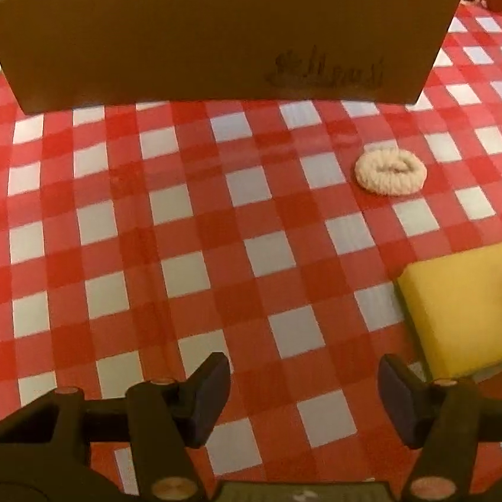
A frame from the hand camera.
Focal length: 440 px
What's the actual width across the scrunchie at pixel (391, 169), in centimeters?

5.4 cm.

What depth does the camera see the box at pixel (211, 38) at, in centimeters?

27.6 cm.

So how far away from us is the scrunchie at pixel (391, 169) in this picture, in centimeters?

31.6 cm.

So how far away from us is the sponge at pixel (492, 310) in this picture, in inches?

9.5 in.

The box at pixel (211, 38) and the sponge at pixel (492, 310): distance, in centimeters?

25.5 cm.

